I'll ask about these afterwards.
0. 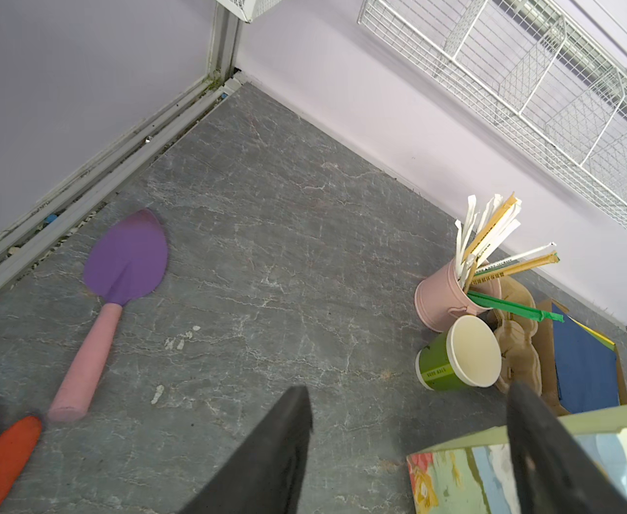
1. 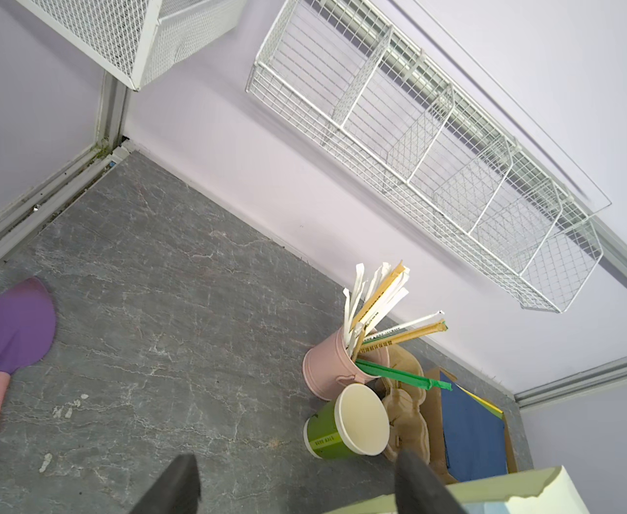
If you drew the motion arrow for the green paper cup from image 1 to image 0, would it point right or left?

right

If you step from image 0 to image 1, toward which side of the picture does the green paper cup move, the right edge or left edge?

left edge

